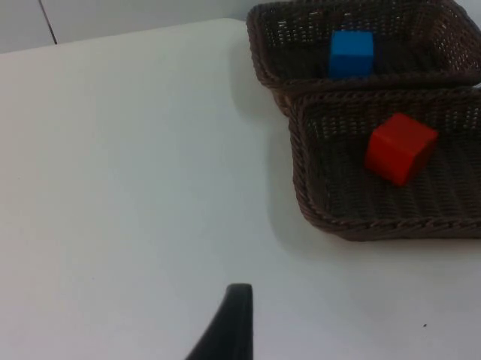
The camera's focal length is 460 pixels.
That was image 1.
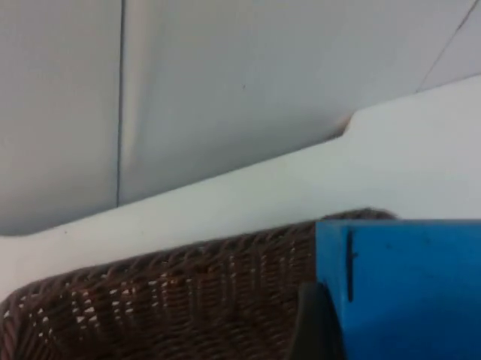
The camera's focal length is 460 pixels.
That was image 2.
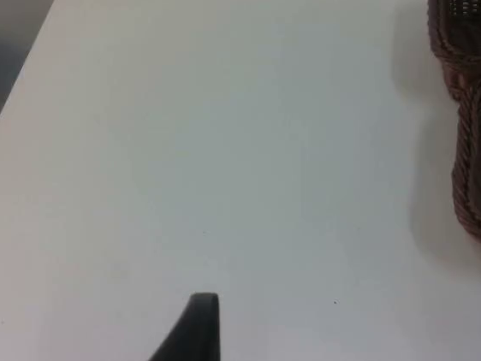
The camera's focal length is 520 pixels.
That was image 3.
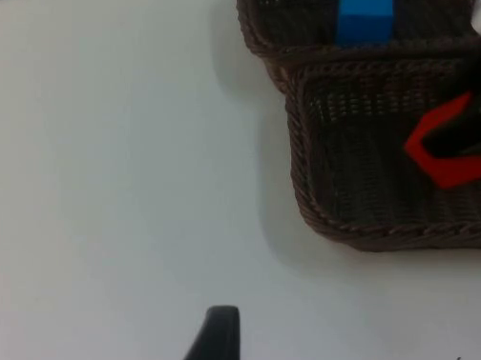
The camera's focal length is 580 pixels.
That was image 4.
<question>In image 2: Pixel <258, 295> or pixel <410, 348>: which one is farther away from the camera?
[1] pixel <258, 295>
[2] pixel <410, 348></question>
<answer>1</answer>
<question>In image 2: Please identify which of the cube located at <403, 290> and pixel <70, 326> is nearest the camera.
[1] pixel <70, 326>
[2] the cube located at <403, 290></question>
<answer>2</answer>
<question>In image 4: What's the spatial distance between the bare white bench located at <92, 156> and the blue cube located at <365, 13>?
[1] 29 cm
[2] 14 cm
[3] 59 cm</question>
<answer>1</answer>
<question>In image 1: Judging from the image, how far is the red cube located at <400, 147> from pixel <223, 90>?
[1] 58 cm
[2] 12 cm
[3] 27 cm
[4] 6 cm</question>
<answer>3</answer>
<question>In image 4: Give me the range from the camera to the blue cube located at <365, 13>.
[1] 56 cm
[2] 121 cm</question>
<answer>1</answer>
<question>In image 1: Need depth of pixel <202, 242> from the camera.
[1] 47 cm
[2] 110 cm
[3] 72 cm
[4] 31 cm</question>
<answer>1</answer>
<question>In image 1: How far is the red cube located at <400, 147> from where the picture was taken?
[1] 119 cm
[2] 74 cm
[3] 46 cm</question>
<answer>3</answer>
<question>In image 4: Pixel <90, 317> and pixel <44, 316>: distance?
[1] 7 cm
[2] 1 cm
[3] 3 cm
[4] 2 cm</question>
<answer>3</answer>
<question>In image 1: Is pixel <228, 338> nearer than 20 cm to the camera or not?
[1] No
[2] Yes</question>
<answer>2</answer>
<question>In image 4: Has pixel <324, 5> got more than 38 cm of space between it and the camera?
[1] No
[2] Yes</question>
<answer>2</answer>
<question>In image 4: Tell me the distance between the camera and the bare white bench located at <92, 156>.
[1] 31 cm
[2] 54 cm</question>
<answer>2</answer>
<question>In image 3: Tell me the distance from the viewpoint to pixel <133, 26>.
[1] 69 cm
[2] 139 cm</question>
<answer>1</answer>
